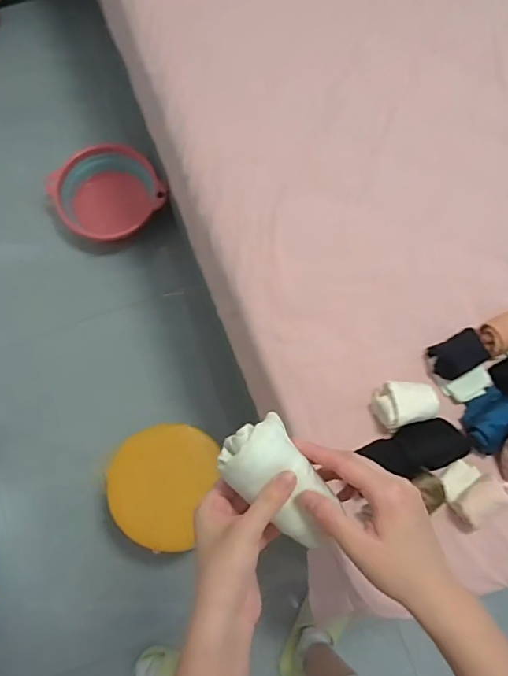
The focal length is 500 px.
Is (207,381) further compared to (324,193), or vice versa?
(207,381)

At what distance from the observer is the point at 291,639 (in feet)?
3.617

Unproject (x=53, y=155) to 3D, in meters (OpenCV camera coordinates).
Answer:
(-0.631, -0.570, 1.566)

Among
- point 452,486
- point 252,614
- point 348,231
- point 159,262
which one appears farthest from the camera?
point 159,262

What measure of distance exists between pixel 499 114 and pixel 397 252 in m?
0.305

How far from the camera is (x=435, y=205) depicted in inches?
32.44

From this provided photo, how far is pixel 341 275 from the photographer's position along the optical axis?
77.8 centimetres

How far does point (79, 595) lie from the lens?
134.6 centimetres

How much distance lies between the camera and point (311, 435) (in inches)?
28.10

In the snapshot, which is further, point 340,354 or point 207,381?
point 207,381

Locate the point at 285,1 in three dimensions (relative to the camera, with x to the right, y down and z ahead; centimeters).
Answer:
(5.2, -59.2, 93.5)

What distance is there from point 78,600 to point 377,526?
132.3 centimetres

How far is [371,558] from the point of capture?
32.7cm

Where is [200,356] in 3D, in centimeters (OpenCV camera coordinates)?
(-17.0, 6.0, 155.4)

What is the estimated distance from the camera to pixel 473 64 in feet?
2.920

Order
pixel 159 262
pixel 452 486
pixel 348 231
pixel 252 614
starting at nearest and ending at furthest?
pixel 252 614 → pixel 452 486 → pixel 348 231 → pixel 159 262

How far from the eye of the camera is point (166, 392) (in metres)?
1.481

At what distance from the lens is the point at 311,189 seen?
0.815 meters

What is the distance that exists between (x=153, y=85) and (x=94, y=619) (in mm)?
1363

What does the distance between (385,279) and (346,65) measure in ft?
1.289

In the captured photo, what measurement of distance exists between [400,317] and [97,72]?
136.5 cm

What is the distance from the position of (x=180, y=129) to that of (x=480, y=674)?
31.39 inches

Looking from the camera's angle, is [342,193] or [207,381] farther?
[207,381]
